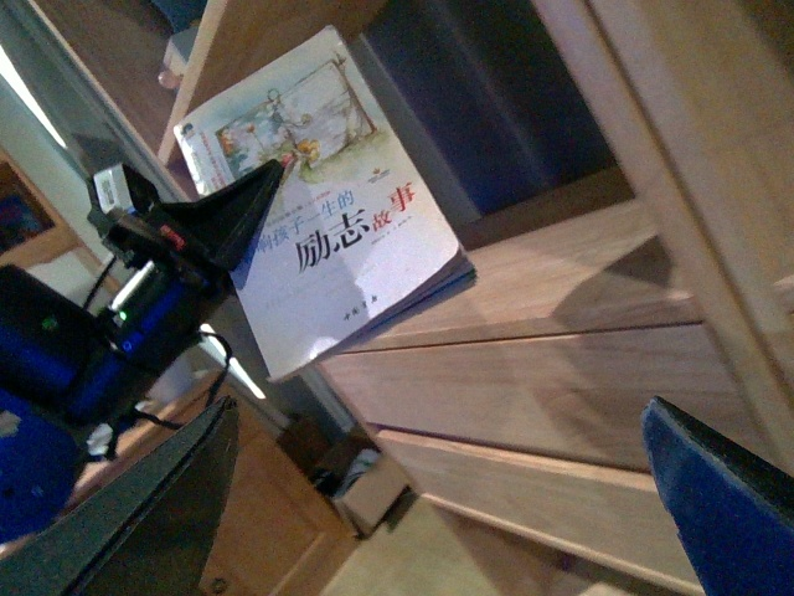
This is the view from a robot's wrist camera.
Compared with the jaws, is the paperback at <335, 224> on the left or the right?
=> left
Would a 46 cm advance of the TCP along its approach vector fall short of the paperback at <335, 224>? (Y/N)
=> N
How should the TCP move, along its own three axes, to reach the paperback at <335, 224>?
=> 4.5 cm left, then 3.5 cm down, then 20.0 cm forward
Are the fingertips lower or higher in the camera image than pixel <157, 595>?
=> higher
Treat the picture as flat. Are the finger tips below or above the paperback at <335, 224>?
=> below
